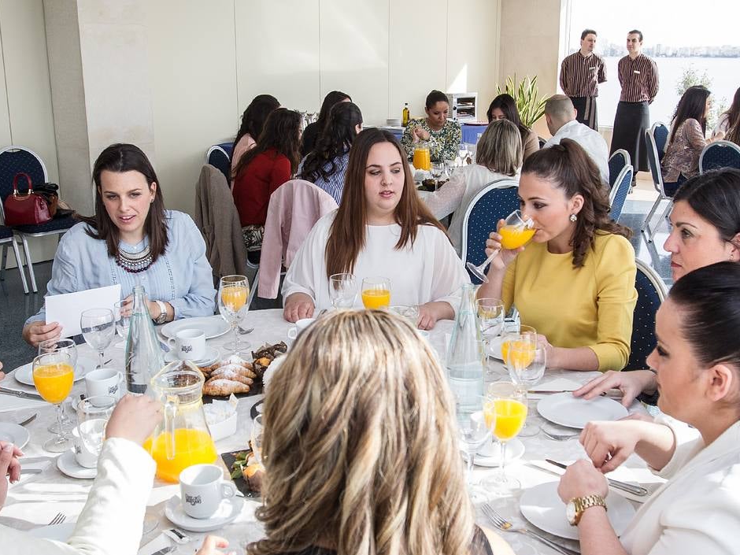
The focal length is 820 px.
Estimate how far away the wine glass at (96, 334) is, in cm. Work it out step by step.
Edge pixels: (93, 308), (103, 366)
True size ~ 14.3 cm
Apparent size = sqrt((103 - 93)**2 + (366 - 308)**2) = 59 px
Distance from the camera = focal length * true size / apparent size = 820 * 14.3 / 59 = 198.7 cm
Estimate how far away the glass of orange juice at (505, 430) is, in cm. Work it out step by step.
Edge pixels: (505, 382), (505, 494)
True size ~ 21.7 cm
Apparent size = 494 - 382 = 112 px
Distance from the camera = focal length * true size / apparent size = 820 * 21.7 / 112 = 158.9 cm
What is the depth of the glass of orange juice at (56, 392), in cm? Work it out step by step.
Edge pixels: (54, 341), (50, 451)
True size ~ 23.7 cm
Apparent size = sqrt((54 - 50)**2 + (451 - 341)**2) = 110 px
Distance from the camera = focal length * true size / apparent size = 820 * 23.7 / 110 = 176.7 cm
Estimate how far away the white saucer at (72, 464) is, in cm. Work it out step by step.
Edge pixels: (58, 456), (95, 477)
True size ~ 8.4 cm
Apparent size = sqrt((95 - 58)**2 + (477 - 456)**2) = 43 px
Distance from the camera = focal length * true size / apparent size = 820 * 8.4 / 43 = 160.2 cm
